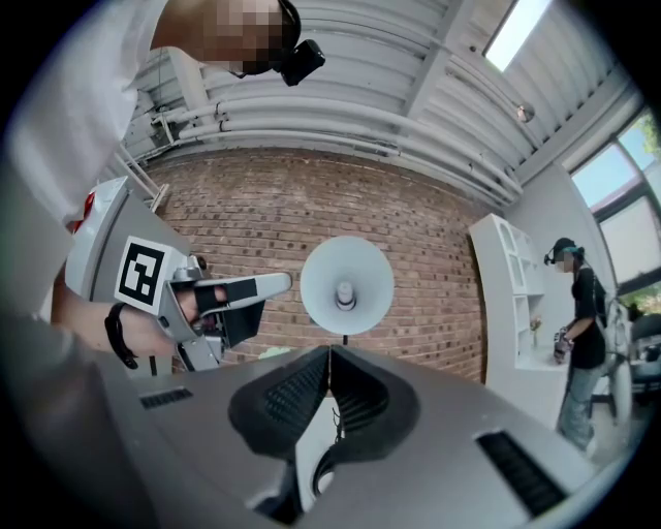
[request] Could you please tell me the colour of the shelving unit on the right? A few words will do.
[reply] White
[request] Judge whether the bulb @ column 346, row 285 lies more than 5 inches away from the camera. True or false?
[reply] true
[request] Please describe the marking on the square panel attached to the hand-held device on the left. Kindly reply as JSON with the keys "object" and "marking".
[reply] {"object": "square panel on the hand-held device", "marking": "black and white blocky marker pattern"}
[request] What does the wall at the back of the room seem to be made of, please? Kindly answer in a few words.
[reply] Brick
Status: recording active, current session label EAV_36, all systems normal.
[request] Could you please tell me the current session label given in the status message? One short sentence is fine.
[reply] The current session label is EAV_36.
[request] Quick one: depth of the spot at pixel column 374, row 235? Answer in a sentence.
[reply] The z-distance from the camera to the spot at pixel column 374, row 235 is 39.7 inches.
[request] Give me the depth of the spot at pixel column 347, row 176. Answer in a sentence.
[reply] The distance between the lens and the spot at pixel column 347, row 176 is 45.1 inches.
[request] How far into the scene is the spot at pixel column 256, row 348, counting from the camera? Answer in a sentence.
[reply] The distance from the camera to the spot at pixel column 256, row 348 is 27.8 inches.
